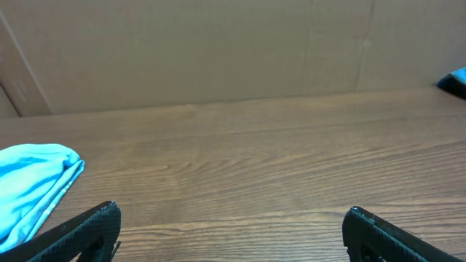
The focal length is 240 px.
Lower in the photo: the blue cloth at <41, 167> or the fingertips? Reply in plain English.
The fingertips are lower in the photo.
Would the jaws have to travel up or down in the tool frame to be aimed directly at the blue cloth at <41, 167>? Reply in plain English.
Shift down.
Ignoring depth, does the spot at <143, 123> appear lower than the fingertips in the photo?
No.
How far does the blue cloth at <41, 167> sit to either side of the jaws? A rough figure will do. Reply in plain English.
It comes to 29 centimetres left.
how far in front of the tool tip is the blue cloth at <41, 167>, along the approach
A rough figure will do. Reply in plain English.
About 22 centimetres, forward only.
